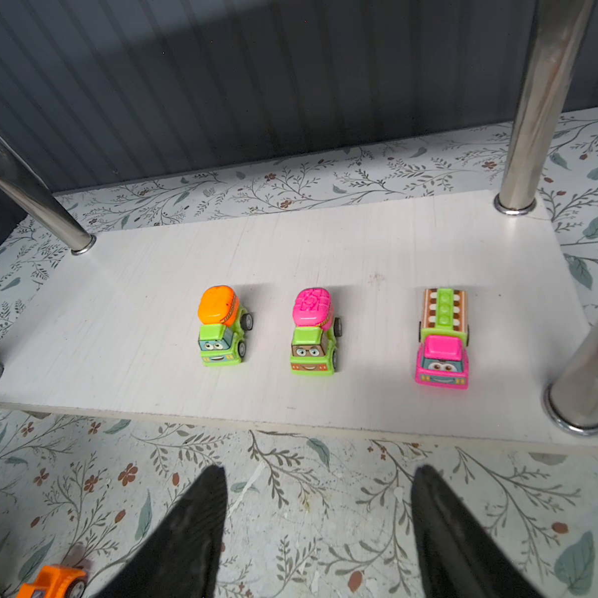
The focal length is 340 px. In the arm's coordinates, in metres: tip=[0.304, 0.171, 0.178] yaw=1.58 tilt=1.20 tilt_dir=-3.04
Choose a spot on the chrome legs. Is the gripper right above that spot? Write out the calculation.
Chrome legs: at (526, 104)
Where the gripper would land: (379, 552)
Error right in the picture ≈ 0.138 m
Error up in the picture ≈ 0.202 m
Picture right, in the arm's axes = (cos(yaw), sin(yaw)) = (cos(1.58), sin(1.58)) = (-0.009, 1.000)
Picture up, in the arm's axes = (-sin(yaw), cos(yaw)) = (-1.000, -0.009)
Move = error right × picture right + error up × picture up = 0.138 × (-0.009, 1.000) + 0.202 × (-1.000, -0.009) = (-0.203, 0.136) m
Target = tip + move = (0.304, 0.171) + (-0.203, 0.136) = (0.101, 0.307) m
Distance to move = √((-0.203)² + 0.136²) = 0.244 m
Lined up (within 0.02 m)? 0.244 ≥ 0.02, so no
